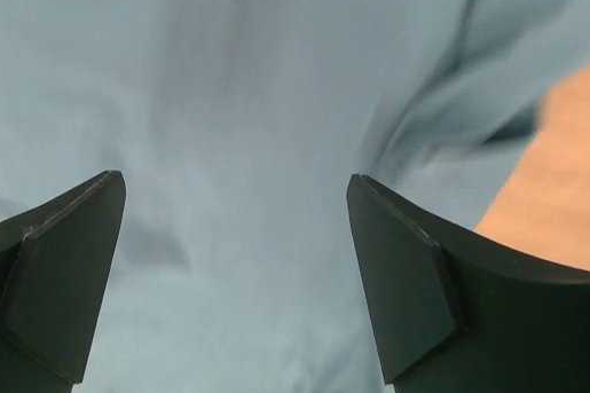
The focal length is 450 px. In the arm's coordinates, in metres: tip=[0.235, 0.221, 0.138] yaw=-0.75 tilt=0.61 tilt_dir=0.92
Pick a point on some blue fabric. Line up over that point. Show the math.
Blue fabric: pixel (243, 33)
Spot straight below the gripper: (251, 109)
Error right in the picture ≈ -0.005 m
Error up in the picture ≈ 0.043 m
Picture right, in the arm's axes = (cos(yaw), sin(yaw)) = (cos(-0.75), sin(-0.75)) = (0.732, -0.682)
Picture up, in the arm's axes = (-sin(yaw), cos(yaw)) = (0.682, 0.732)
Move = error right × picture right + error up × picture up = -0.005 × (0.732, -0.682) + 0.043 × (0.682, 0.732) = (0.026, 0.035) m
Target = tip + move = (0.235, 0.221) + (0.026, 0.035) = (0.261, 0.256) m
Distance to move = √(0.026² + 0.035²) = 0.044 m
Already lined up (within 0.02 m)? 0.044 ≥ 0.02, so no
